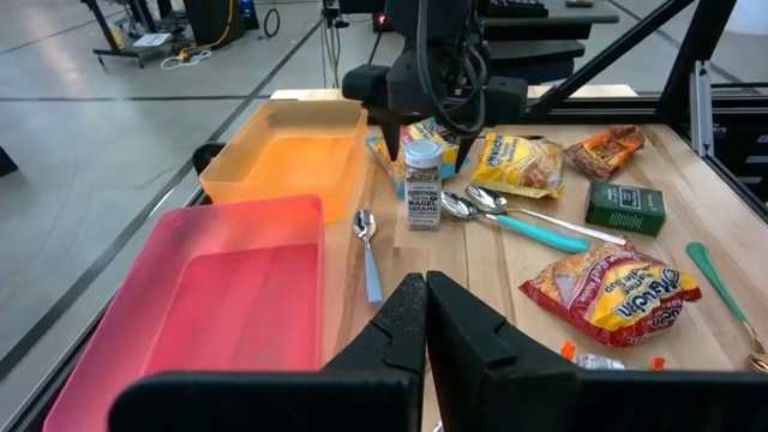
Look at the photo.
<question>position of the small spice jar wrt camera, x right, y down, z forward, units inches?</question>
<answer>[1.6, -3.1, 17.4]</answer>
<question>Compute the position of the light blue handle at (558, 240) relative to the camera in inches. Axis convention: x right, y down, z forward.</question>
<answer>[7.8, 1.0, 17.6]</answer>
